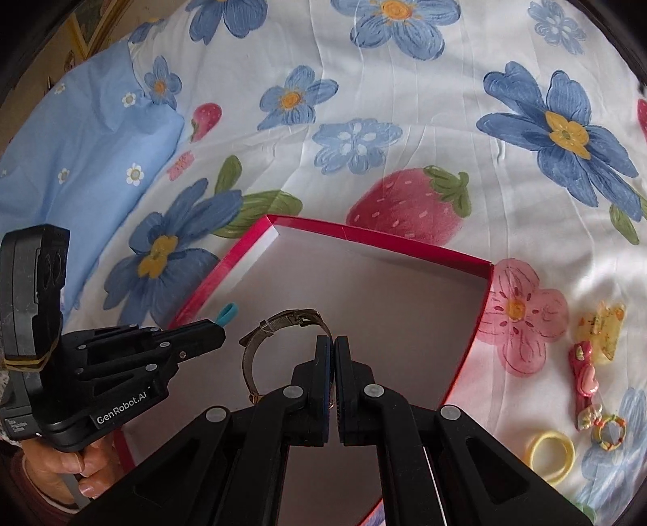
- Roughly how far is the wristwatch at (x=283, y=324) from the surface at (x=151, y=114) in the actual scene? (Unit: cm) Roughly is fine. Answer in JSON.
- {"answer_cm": 65}
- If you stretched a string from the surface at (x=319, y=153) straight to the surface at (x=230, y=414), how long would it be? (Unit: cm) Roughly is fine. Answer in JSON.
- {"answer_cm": 30}
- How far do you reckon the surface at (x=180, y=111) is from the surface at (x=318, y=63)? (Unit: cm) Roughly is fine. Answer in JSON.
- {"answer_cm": 39}
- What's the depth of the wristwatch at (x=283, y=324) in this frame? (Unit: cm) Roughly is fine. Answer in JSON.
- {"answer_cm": 15}
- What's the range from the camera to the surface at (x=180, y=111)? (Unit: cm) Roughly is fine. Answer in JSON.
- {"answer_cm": 44}
